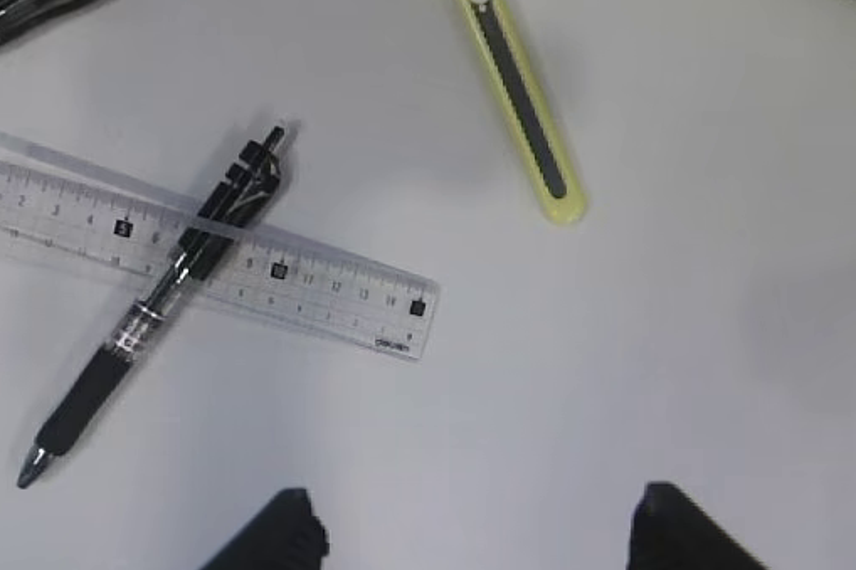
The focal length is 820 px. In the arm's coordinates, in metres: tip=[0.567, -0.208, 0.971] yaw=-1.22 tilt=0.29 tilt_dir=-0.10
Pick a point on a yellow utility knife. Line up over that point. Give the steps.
Yellow utility knife: pixel (515, 83)
Where the gripper would land: (398, 325)
Offset right in the image ≈ 0.043 m
Offset up in the image ≈ 0.084 m
Image right, in the arm's axes = (cos(yaw), sin(yaw)) = (cos(-1.22), sin(-1.22)) = (0.344, -0.939)
Image up, in the arm's axes = (-sin(yaw), cos(yaw)) = (0.939, 0.344)
Move = offset right × image right + offset up × image up = 0.043 × (0.344, -0.939) + 0.084 × (0.939, 0.344) = (0.094, -0.011) m
New position = tip + move = (0.567, -0.208) + (0.094, -0.011) = (0.661, -0.219) m
Length of the move = √(0.094² + (-0.011)²) = 0.095 m
Lined up to begin with (within 0.02 m)? 0.095 ≥ 0.02, so no
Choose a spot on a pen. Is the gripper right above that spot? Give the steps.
Pen: pixel (243, 195)
Where the gripper would land: (398, 325)
Offset right in the image ≈ -0.052 m
Offset up in the image ≈ 0.045 m
Image right, in the arm's axes = (cos(yaw), sin(yaw)) = (cos(-1.22), sin(-1.22)) = (0.344, -0.939)
Image up, in the arm's axes = (-sin(yaw), cos(yaw)) = (0.939, 0.344)
Move = offset right × image right + offset up × image up = -0.052 × (0.344, -0.939) + 0.045 × (0.939, 0.344) = (0.024, 0.064) m
New position = tip + move = (0.567, -0.208) + (0.024, 0.064) = (0.591, -0.144) m
Length of the move = √(0.024² + 0.064²) = 0.068 m
Lined up (within 0.02 m)? 0.068 ≥ 0.02, so no
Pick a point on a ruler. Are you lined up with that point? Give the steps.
Ruler: pixel (10, 209)
Where the gripper would land: (398, 325)
Offset right in the image ≈ -0.120 m
Offset up in the image ≈ 0.042 m
Image right, in the arm's axes = (cos(yaw), sin(yaw)) = (cos(-1.22), sin(-1.22)) = (0.344, -0.939)
Image up, in the arm's axes = (-sin(yaw), cos(yaw)) = (0.939, 0.344)
Move = offset right × image right + offset up × image up = -0.120 × (0.344, -0.939) + 0.042 × (0.939, 0.344) = (-0.002, 0.127) m
New position = tip + move = (0.567, -0.208) + (-0.002, 0.127) = (0.565, -0.081) m
Length of the move = √((-0.002)² + 0.127²) = 0.127 m
Lined up (within 0.02 m)? 0.127 ≥ 0.02, so no
